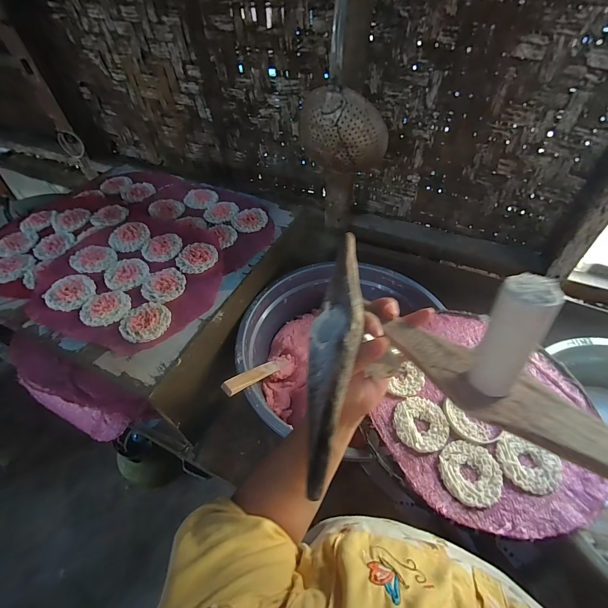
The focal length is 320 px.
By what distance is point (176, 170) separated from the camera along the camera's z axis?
1.10m

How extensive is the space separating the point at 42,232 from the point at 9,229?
9.9 centimetres

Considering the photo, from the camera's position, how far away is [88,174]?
1185mm

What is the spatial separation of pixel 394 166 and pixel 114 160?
1006 millimetres

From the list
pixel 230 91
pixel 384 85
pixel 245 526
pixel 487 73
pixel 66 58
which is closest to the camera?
pixel 245 526

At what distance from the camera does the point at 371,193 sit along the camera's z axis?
880mm

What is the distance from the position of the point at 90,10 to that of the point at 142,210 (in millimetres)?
573

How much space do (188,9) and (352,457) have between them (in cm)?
98.7

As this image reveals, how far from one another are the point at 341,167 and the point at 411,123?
0.21 m

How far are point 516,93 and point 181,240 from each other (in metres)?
0.71

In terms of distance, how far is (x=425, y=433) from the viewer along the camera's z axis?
46.1 cm

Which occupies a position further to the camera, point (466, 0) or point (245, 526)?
point (466, 0)

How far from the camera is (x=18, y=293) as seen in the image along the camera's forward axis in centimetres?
56.6

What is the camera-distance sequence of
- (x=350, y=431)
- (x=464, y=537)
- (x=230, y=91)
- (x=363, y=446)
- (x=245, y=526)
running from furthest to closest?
(x=230, y=91)
(x=464, y=537)
(x=363, y=446)
(x=350, y=431)
(x=245, y=526)

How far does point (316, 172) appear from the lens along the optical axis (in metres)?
0.90

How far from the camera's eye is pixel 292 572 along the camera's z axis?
0.26m

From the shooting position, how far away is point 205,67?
2.623ft

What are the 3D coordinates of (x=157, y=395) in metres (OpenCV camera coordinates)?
(-0.216, 0.134, 0.463)

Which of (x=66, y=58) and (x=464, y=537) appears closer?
(x=464, y=537)

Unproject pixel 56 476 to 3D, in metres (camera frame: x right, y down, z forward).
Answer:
(-1.000, 0.698, 1.273)

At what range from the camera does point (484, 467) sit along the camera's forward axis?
431mm

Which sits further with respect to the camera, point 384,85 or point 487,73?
point 384,85

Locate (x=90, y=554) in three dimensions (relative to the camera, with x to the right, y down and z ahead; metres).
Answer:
(-0.724, 0.848, 1.068)
